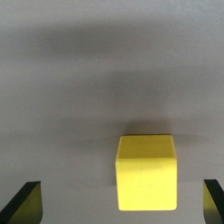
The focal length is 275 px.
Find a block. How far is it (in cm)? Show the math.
Location: (147, 173)
Endpoints: (146, 134), (146, 211)
Size in the image = 211 − 134 = 77 px
True size ≈ 6.6 cm
Depth = focal length × true size ÷ size in the image = 275 × 6.6 ÷ 77 = 23.6 cm
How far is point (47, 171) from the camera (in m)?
0.28
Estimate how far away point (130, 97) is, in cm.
25.7
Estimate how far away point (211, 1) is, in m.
0.23
